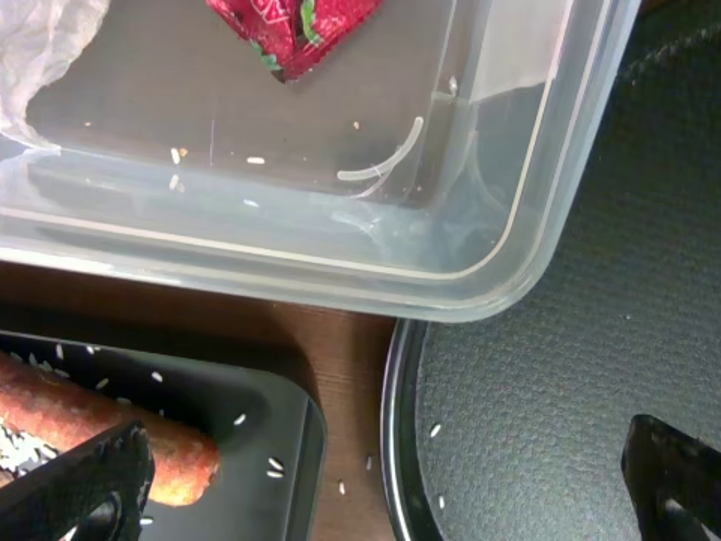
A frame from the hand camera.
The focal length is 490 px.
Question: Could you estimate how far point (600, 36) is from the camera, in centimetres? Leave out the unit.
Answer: 8.4

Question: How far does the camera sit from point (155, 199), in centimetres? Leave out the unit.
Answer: 19.4

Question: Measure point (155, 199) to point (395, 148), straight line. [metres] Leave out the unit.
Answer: 0.095

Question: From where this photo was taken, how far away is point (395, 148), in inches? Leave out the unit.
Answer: 7.4

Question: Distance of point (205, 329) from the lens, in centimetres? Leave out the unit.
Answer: 20.9

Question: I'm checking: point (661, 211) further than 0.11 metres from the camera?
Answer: yes

